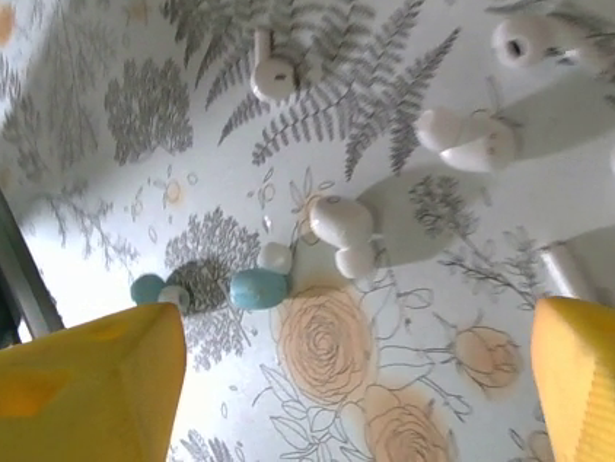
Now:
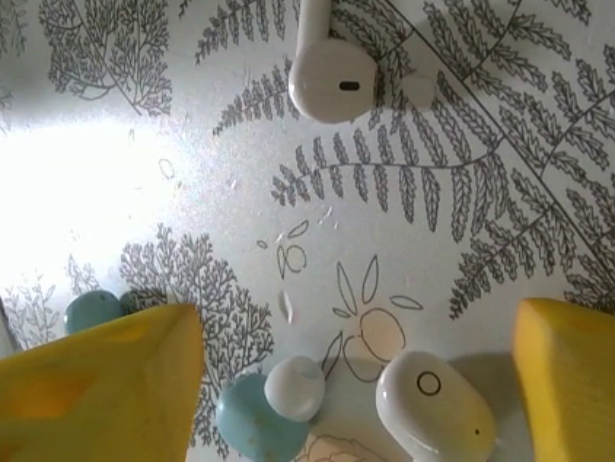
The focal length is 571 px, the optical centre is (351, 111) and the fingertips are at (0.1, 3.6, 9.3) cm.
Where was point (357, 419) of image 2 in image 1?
[312, 269]
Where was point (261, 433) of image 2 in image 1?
[256, 285]
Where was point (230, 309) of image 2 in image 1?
[236, 246]
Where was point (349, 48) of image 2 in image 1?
[278, 62]
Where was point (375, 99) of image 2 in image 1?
[295, 85]
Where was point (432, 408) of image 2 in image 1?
[335, 207]
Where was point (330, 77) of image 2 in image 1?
[270, 74]
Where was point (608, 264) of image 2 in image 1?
[403, 117]
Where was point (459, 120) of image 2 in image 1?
[333, 81]
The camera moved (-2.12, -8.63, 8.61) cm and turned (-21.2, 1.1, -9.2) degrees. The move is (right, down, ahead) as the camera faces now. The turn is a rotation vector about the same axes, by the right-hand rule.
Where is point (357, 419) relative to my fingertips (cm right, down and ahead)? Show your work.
In image 1: (312, 269)
Lens distortion: small
Corrected for the turn = (312, 269) rotated by (21.2, -1.1, 9.2) degrees = (295, 46)
Parallax in y = 46 - 419 = -373 px
Pixels from centre = 46 - 111 = -65 px
Depth = (focal length × move down - pixels from centre × move ahead) / parallax = (571 × (-8.63) - (-65) × 8.61) / (-373) = (-4927.73 - (-559.65)) / (-373) = -4368.08 / (-373) = 11.7 cm
Right of the camera = (x - centre x) × depth / focal length = (357 - 351) × 11.7 / 571 = 0.1 cm
Down from the camera = (y - centre y) × depth / focal length = (419 - 111) × 11.7 / 571 = 6.3 cm
Offset = (right, down, depth) - fingertips = (0.1, 6.3, 11.7) - (0.1, 3.6, 9.3) = (0.0, 2.7, 2.4) cm
If I closed now, would that point be between the fingertips? no
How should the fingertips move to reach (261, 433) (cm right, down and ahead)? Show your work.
In image 1: (256, 285)
Lens distortion: small
Corrected for the turn = (256, 285) rotated by (21.2, -1.1, 9.2) degrees = (239, 52)
Parallax in y = 52 - 433 = -381 px
Pixels from centre = 52 - 111 = -59 px
Depth = (focal length × move down - pixels from centre × move ahead) / parallax = (571 × (-8.63) - (-59) × 8.61) / (-381) = (-4927.73 - (-507.99)) / (-381) = -4419.74 / (-381) = 11.6 cm
Right of the camera = (x - centre x) × depth / focal length = (261 - 351) × 11.6 / 571 = -1.8 cm
Down from the camera = (y - centre y) × depth / focal length = (433 - 111) × 11.6 / 571 = 6.5 cm
Offset = (right, down, depth) - fingertips = (-1.8, 6.5, 11.6) - (0.1, 3.6, 9.3) = (-1.9, 2.9, 2.3) cm
If I closed now, would that point be between the fingertips? no
